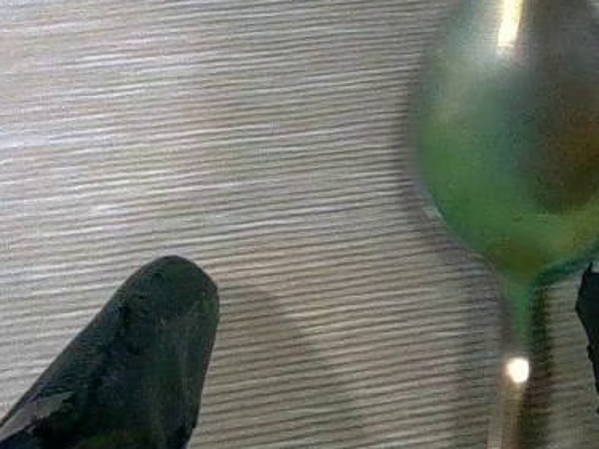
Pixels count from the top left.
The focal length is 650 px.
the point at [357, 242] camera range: 10.8cm.
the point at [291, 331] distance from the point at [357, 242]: 1.9cm.
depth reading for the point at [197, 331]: 9.7cm.
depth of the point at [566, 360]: 10.0cm.
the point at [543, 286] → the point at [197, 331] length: 5.7cm.
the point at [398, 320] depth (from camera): 10.3cm.
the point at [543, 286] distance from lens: 10.5cm.
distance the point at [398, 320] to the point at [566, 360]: 2.8cm.
